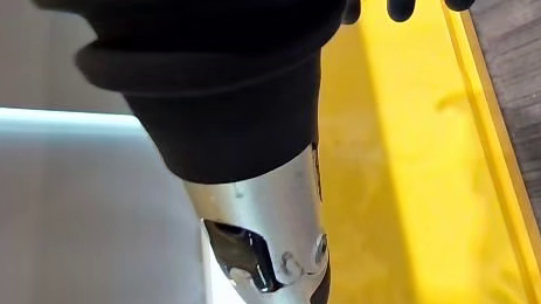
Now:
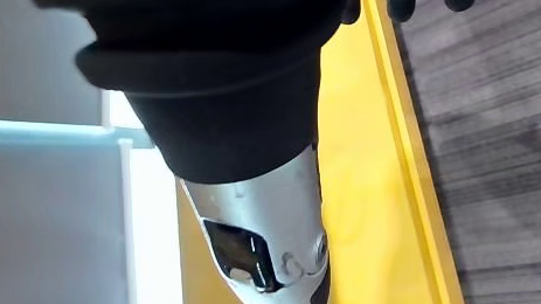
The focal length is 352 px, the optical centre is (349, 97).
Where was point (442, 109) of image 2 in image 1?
[519, 92]
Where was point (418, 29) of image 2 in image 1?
[489, 8]
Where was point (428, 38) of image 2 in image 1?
[501, 16]
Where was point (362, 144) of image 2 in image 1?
[439, 128]
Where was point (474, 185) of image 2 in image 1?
out of view
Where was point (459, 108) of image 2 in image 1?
[540, 90]
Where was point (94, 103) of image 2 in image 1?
hidden
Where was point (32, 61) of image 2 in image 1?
hidden
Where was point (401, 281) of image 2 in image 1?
[488, 273]
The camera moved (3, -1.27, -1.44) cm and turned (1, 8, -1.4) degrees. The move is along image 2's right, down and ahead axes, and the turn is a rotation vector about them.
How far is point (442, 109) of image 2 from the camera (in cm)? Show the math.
In image 1: (519, 92)
Lens distortion: small
Corrected for the turn = (519, 92) rotated by (-1, -8, 1.4) degrees = (462, 102)
Parallax in x = 462 - 442 = 20 px
Pixels from centre = 462 - 349 = 113 px
Depth = (focal length × move right - pixels from centre × move ahead) / parallax = (352 × 3 - 113 × (-1.44)) / 20 = (1056 - (-162.72)) / 20 = 1218.72 / 20 = 60.9 cm
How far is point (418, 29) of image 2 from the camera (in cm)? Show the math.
In image 1: (489, 8)
Lens distortion: small
Corrected for the turn = (489, 8) rotated by (-1, -8, 1.4) degrees = (436, 21)
Parallax in x = 436 - 418 = 18 px
Pixels from centre = 436 - 349 = 87 px
Depth = (focal length × move right - pixels from centre × move ahead) / parallax = (352 × 3 - 87 × (-1.44)) / 18 = (1056 - (-125.28)) / 18 = 1181.28 / 18 = 65.6 cm
